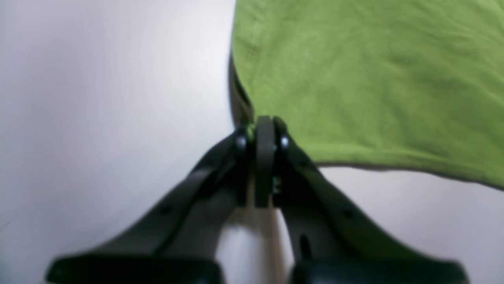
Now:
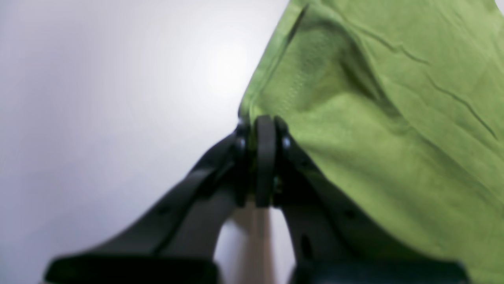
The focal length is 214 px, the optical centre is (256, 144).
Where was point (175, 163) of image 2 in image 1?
[158, 47]
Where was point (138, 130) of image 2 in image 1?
[118, 20]
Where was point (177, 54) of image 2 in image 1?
out of view
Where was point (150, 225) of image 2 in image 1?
on the gripper
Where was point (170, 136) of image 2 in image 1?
[149, 22]
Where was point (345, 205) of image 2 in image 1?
on the gripper
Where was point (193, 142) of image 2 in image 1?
[172, 26]
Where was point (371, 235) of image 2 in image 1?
on the gripper
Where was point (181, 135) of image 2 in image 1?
[159, 20]
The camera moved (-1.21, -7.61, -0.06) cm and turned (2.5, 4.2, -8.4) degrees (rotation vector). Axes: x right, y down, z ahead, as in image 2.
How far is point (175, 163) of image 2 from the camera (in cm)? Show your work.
In image 1: (158, 47)
Lens distortion: small
Without the rotation = (158, 47) rotated by (-2.5, -4.2, 8.4) degrees = (156, 40)
Shift in y = 40 - 163 = -123 px
Pixels from centre = 40 - 144 = -104 px
Depth = (focal length * move down - pixels from centre * move ahead) / shift = (214 * (-7.61) - (-104) * (-0.06)) / (-123) = (-1628.54 - 6.24) / (-123) = -1634.78 / (-123) = 13.3 cm
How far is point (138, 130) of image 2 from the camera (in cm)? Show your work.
In image 1: (118, 20)
Lens distortion: small
Without the rotation = (118, 20) rotated by (-2.5, -4.2, 8.4) degrees = (119, 6)
Shift in y = 6 - 130 = -124 px
Pixels from centre = 6 - 144 = -138 px
Depth = (focal length * move down - pixels from centre * move ahead) / shift = (214 * (-7.61) - (-138) * (-0.06)) / (-124) = (-1628.54 - 8.28) / (-124) = -1636.82 / (-124) = 13.2 cm
